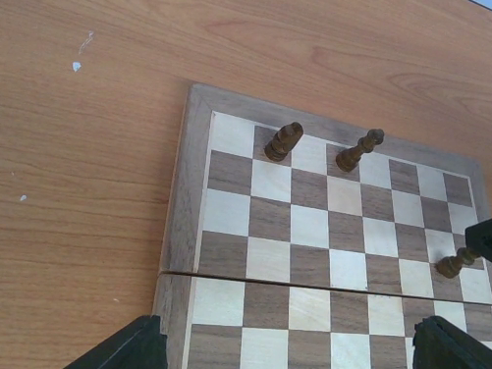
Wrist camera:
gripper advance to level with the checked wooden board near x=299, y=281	143 mm
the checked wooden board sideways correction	6 mm to the right
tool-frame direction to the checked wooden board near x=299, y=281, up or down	down
